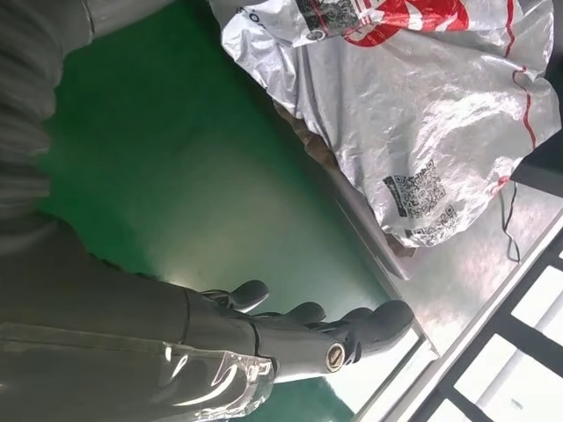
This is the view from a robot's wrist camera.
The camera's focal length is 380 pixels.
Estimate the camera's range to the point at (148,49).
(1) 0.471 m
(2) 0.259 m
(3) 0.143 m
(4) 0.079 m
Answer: 2
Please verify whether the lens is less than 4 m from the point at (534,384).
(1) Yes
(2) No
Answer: 1
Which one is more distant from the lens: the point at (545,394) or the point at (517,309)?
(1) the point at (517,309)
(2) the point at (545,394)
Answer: 1
